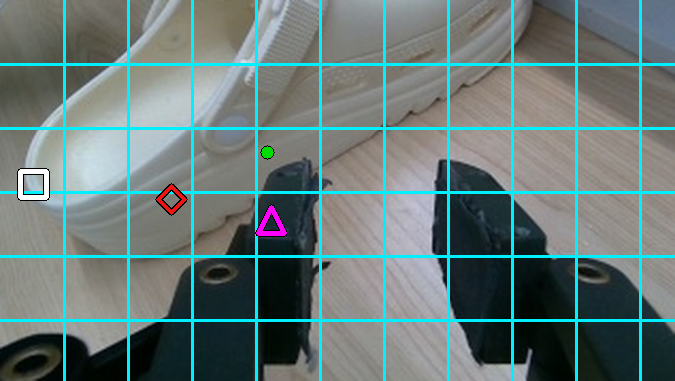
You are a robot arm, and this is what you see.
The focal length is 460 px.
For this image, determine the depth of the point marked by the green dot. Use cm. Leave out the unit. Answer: 20.6
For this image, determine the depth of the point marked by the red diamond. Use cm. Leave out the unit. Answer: 19.9
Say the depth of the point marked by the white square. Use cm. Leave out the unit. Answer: 19.9
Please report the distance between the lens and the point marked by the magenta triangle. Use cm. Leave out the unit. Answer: 7.9
